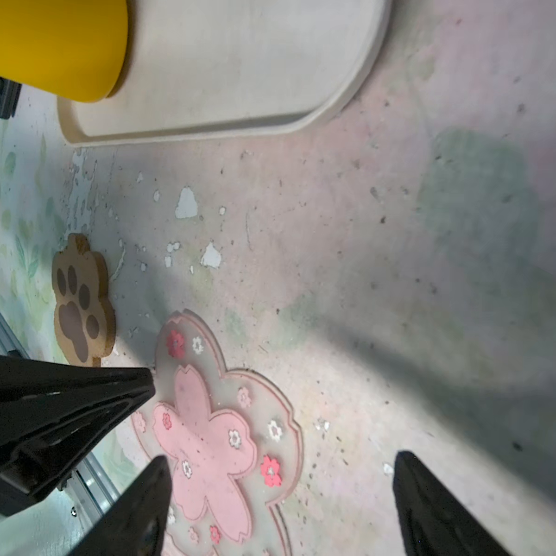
Query: Determine the left-right offset of the paw coaster at x=81, y=304 from the fingertips. Measure in cm. Round it.
Result: left by 17 cm
Query: Moving forward 30 cm along where it's aimed, does the hand stay short of the paw coaster at x=81, y=304?
Result: no
